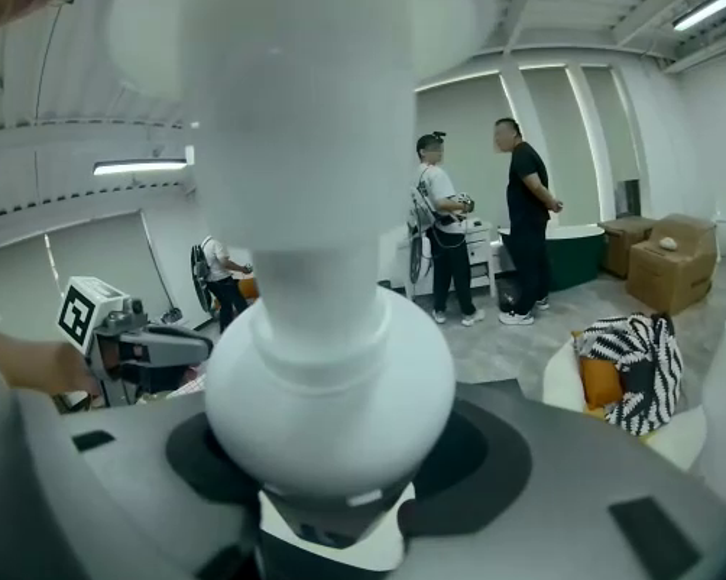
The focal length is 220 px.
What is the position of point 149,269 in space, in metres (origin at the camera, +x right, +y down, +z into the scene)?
(-3.761, -0.288, 2.844)

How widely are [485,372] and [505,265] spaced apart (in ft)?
5.240

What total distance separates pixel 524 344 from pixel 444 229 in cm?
109.5

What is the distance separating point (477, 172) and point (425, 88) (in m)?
1.213

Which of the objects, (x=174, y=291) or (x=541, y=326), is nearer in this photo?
(x=541, y=326)

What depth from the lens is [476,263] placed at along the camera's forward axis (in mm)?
2178

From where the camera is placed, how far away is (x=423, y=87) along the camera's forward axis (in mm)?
1987

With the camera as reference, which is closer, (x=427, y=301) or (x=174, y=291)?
(x=427, y=301)

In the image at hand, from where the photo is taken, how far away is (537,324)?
160.5 cm

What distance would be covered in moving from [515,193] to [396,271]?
5.721ft

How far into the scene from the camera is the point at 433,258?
1.877 metres

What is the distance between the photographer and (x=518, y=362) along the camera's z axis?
1362 millimetres

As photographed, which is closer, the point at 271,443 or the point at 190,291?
the point at 271,443

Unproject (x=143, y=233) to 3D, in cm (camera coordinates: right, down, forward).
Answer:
(-387.3, -93.5, 271.3)

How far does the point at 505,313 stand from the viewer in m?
1.855

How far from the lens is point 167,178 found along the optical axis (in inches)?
104.14

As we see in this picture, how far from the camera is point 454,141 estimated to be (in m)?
2.186
